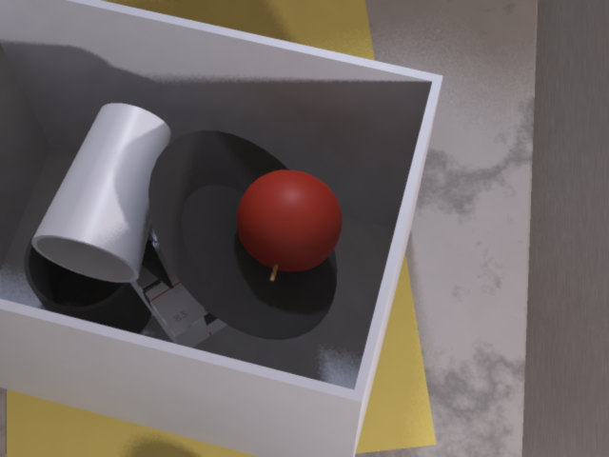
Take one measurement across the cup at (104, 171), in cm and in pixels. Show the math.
Real size ≈ 10.9 cm
Edges: (81, 274), (120, 104)
Size in pixels = √((120 − 81)² + (274 − 104)²) = 174 px
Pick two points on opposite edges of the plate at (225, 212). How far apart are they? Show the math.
Real size ≈ 14.2 cm
Edges: (182, 136), (296, 337)
Size in pixels = √((296 − 182)² + (337 − 136)²) = 231 px
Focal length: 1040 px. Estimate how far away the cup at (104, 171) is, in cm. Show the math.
Depth = focal length × real size / size in pixels = 1040 × 10.9 / 174 = 65.1 cm
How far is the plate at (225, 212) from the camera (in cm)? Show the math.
Depth = focal length × real size / size in pixels = 1040 × 14.2 / 231 = 63.9 cm
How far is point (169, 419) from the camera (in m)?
0.70
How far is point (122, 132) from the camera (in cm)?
62.7
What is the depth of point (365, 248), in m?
0.80
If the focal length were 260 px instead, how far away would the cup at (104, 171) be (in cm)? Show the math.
Depth = focal length × real size / size in pixels = 260 × 10.9 / 174 = 16.3 cm
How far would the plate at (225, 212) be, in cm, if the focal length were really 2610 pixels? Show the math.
Depth = focal length × real size / size in pixels = 2610 × 14.2 / 231 = 160.4 cm
